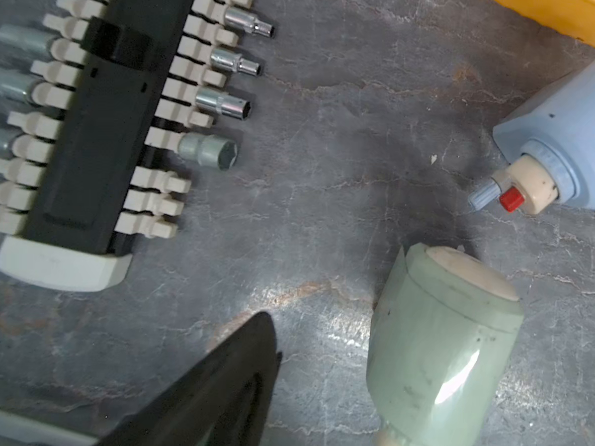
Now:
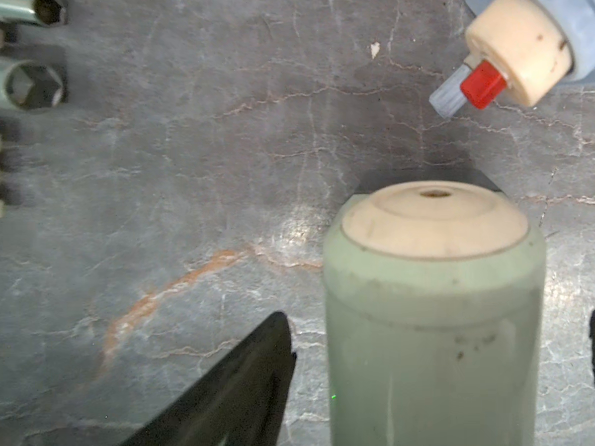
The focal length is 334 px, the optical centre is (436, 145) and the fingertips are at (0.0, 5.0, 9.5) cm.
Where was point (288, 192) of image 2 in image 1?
[362, 245]
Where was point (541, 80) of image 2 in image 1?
[542, 201]
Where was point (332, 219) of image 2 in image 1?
[388, 268]
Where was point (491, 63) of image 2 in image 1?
[517, 189]
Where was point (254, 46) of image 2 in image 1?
[360, 147]
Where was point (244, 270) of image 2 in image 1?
[321, 298]
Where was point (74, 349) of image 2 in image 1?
[185, 345]
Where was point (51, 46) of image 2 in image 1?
[236, 130]
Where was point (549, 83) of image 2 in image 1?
[546, 204]
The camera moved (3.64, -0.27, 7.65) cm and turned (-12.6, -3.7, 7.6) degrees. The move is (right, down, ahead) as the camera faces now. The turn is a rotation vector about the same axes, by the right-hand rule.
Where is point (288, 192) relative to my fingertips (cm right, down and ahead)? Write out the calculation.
In image 1: (362, 245)
Lens distortion: small
Corrected for the turn = (362, 245) rotated by (12.6, 3.7, -7.6) degrees = (395, 175)
Disparity in x = 395 - 288 = 107 px
Pixels from centre = 395 - 436 = -41 px
Depth = (focal length * move right - pixels from centre * move ahead) / disparity = (334 * 3.64 - (-41) * 7.65) / 107 = (1215.76 - (-313.65)) / 107 = 1529.41 / 107 = 14.3 cm
Right of the camera = (x - centre x) * depth / focal length = (288 - 436) * 14.3 / 334 = -6.3 cm
Down from the camera = (y - centre y) * depth / focal length = (192 - 145) * 14.3 / 334 = 2.0 cm
Offset = (right, down, depth) - fingertips = (-6.3, 2.0, 14.3) - (0.0, 5.0, 9.5) = (-6.3, -3.0, 4.8) cm
Would the fingertips close on that exact spot? no
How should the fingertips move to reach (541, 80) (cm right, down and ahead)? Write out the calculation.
In image 1: (542, 201)
Lens distortion: small, but non-square pixels can throw off triangulation
Depth: about 7.7 cm
Right of the camera = (x - centre x) * depth / focal length = (541 - 436) * 7.7 / 334 = 2.4 cm
Down from the camera = (y - centre y) * depth / focal length = (80 - 145) * 7.7 / 334 = -1.5 cm
Offset = (right, down, depth) - fingertips = (2.4, -1.5, 7.7) - (0.0, 5.0, 9.5) = (2.4, -6.5, -1.8) cm
Would the fingertips close on that exact spot? no
